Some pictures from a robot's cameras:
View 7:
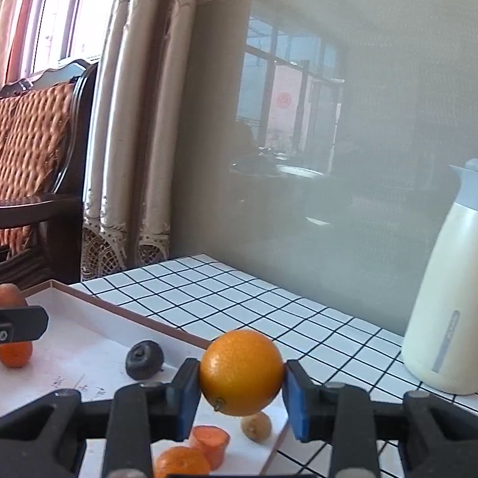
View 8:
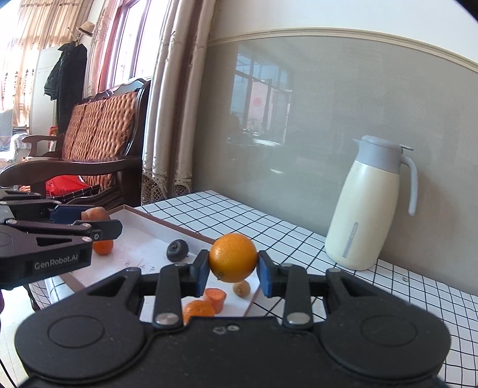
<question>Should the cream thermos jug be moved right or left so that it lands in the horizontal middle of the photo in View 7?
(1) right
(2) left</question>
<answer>(2) left</answer>
